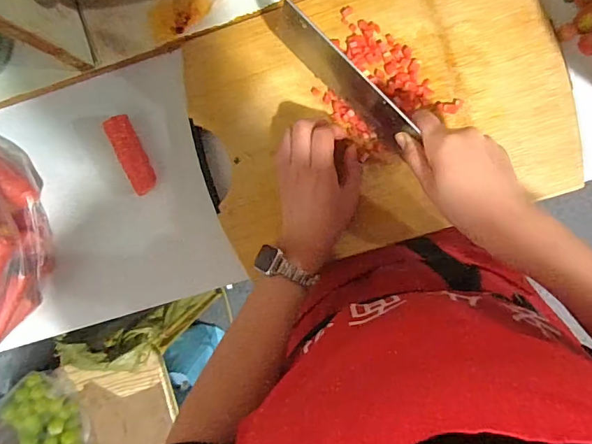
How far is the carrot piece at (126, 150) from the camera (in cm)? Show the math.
Opposite edges: (111, 116), (148, 192)
Actual size ~ 9.5 cm
Apparent size = sqrt((148 - 111)**2 + (192 - 116)**2) = 85 px
Focal length ~ 450 px
Distance from the camera = focal length * actual size / apparent size = 450 * 9.5 / 85 = 50.3 cm
